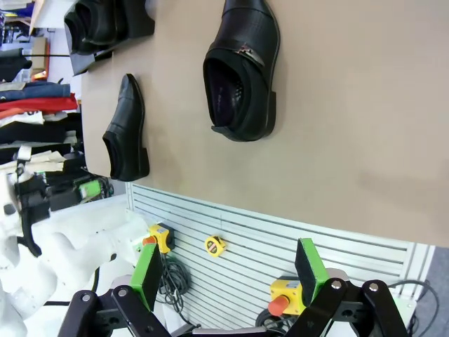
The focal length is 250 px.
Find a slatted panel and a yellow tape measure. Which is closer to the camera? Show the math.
Slatted panel: at (281, 234), depth ≈ 57.7 cm
Yellow tape measure: at (214, 243), depth ≈ 70.0 cm
Compare the depths: 57.7 < 70.0
Closer: slatted panel
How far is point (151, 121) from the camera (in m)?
0.593
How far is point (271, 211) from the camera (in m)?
0.426
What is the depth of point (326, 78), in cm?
32.4
